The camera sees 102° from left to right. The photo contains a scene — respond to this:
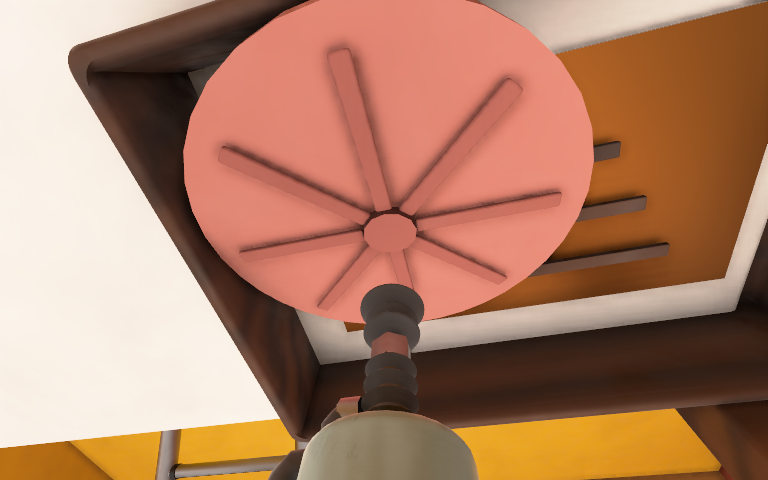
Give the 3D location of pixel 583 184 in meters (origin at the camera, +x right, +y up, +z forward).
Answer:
(0.101, 0.028, 0.159)

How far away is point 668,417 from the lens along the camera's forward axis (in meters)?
1.500

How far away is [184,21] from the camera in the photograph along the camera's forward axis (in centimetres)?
12.1

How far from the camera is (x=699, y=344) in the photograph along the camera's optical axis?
0.239m

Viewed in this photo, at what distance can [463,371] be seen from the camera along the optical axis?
0.265 meters

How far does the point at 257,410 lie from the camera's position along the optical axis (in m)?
0.346

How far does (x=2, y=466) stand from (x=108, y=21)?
2.541 m

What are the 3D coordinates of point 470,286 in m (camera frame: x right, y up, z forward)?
(0.060, -0.032, 0.217)

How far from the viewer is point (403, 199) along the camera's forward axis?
163 mm

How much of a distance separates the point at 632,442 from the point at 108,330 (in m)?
2.229

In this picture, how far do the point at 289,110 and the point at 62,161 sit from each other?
211 millimetres

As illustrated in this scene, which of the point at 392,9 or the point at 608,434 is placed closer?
the point at 392,9

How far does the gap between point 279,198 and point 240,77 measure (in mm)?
58

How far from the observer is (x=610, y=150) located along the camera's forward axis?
0.191 meters

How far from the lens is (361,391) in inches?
10.63

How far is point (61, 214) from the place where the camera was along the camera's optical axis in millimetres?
242

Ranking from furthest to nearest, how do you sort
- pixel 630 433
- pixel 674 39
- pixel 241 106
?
pixel 630 433 → pixel 674 39 → pixel 241 106

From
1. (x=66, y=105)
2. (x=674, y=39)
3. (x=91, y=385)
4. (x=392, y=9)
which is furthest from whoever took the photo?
(x=91, y=385)

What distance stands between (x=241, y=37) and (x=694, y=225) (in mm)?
304

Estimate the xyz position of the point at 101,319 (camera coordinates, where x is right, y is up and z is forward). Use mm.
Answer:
(-264, -74, 292)

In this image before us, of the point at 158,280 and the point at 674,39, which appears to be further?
the point at 158,280

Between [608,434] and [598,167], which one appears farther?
[608,434]

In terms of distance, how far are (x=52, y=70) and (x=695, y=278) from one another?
0.467 m
